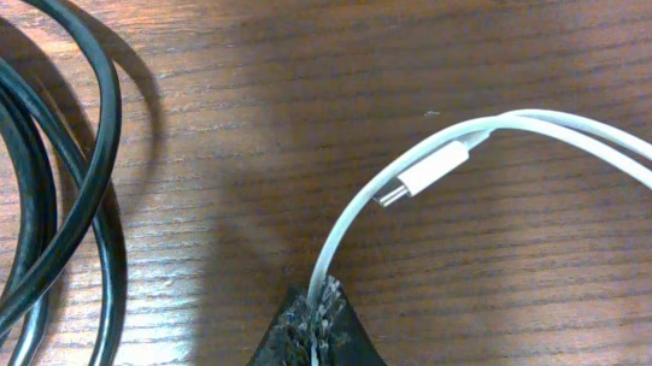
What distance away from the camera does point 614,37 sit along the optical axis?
10.6 centimetres

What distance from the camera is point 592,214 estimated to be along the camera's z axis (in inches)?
4.04

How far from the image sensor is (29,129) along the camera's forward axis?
0.094 metres

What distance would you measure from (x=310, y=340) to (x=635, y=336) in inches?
3.39

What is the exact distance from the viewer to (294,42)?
0.339ft

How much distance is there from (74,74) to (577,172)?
13.5 centimetres

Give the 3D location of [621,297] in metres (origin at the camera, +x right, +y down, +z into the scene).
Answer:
(0.074, 0.029, 0.101)

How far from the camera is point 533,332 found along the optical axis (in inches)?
3.95

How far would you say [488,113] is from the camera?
104 mm

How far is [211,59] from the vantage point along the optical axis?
0.103 m

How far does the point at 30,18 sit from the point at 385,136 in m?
0.102

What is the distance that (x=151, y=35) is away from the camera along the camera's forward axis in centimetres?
10.3

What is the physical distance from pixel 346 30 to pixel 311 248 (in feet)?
0.190

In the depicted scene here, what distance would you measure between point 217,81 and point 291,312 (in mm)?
62

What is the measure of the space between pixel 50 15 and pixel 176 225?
0.066m

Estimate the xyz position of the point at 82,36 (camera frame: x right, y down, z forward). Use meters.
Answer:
(-0.063, -0.038, 0.097)

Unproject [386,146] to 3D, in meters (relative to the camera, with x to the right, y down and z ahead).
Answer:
(0.015, -0.010, 0.102)

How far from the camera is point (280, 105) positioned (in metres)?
0.102
